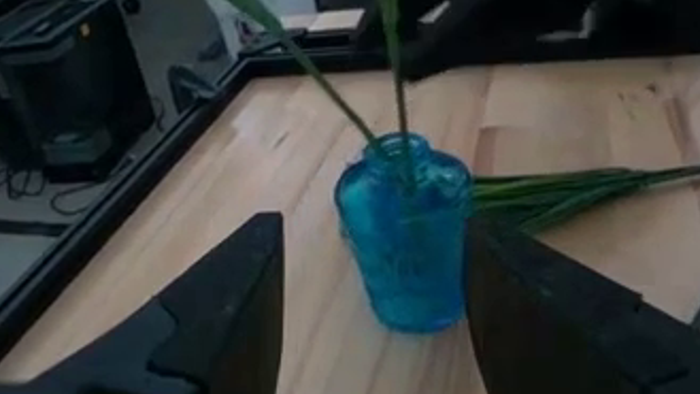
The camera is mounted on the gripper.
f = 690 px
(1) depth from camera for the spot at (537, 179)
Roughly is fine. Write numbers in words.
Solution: Forty-five centimetres.
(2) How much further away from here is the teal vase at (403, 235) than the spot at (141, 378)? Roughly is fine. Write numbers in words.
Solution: Twenty-eight centimetres.
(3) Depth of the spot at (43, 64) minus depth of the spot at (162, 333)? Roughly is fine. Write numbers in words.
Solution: Two hundred eleven centimetres.
